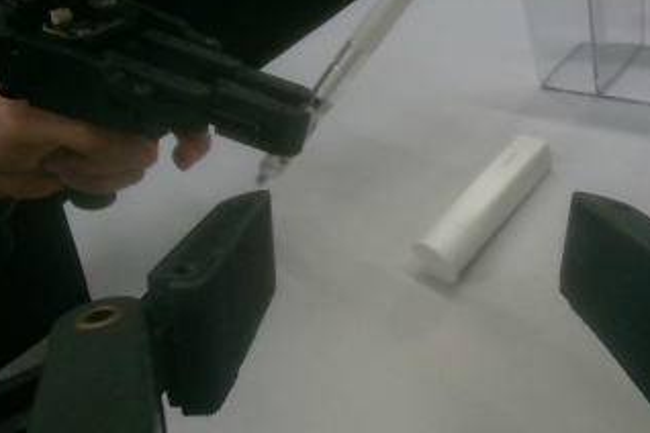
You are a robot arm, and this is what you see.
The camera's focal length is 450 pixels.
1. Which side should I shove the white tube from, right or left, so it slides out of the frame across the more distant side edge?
Right
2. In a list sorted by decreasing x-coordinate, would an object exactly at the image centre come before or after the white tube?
After
